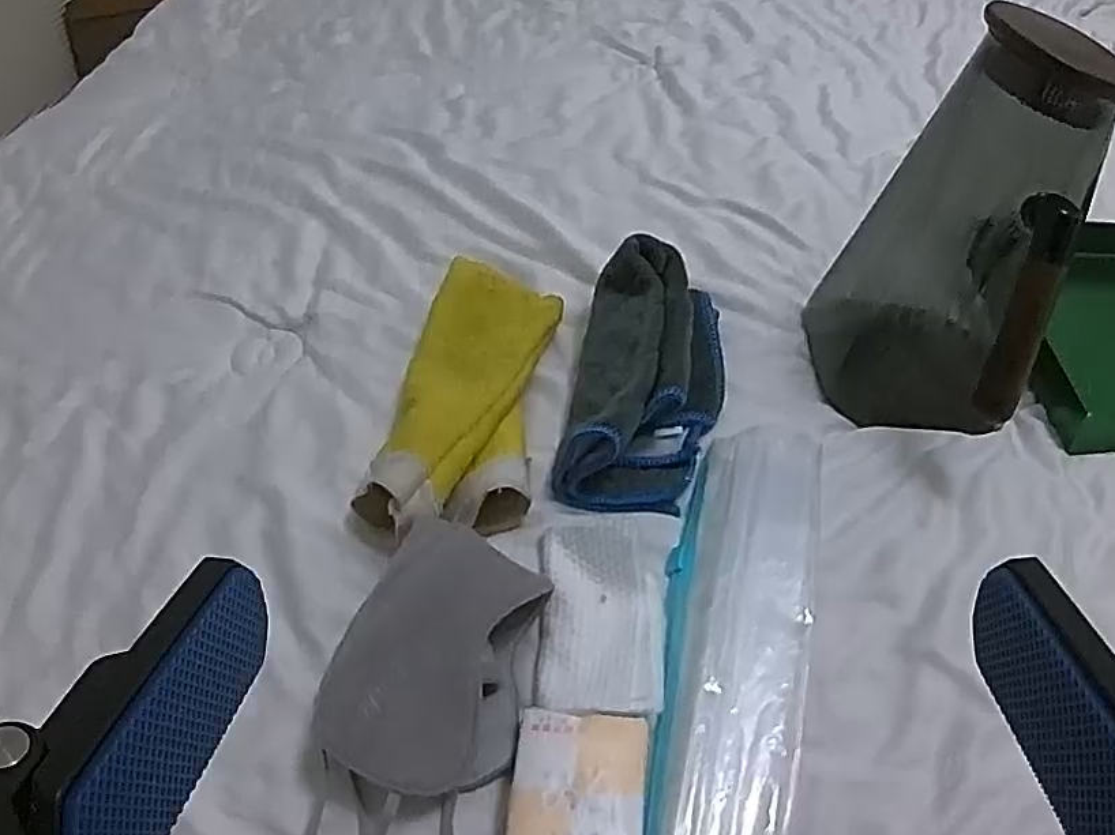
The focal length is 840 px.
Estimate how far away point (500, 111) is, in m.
0.698
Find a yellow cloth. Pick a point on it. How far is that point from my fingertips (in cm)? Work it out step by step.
Where the fingertips would meet: at (614, 554), depth ≈ 13.1 cm
Yellow cloth: at (466, 395), depth ≈ 41.8 cm
Ahead = object depth − fingertip depth = 41.8 − 13.1 = 28.7 cm
Right of the fingertips ≈ -7.4 cm
Down from the fingertips ≈ -0.4 cm
Total distance = √(ahead² + right² + down²) = √(28.7² + (-7.4)² + (-0.4)²) = 29.6 cm
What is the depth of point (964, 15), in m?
0.982
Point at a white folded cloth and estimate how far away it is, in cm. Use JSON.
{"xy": [600, 613], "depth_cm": 34.9}
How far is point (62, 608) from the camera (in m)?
0.321
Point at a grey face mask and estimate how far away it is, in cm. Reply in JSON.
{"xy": [420, 666], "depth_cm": 30.0}
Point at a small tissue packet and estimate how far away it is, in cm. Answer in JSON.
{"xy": [579, 819], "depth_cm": 27.4}
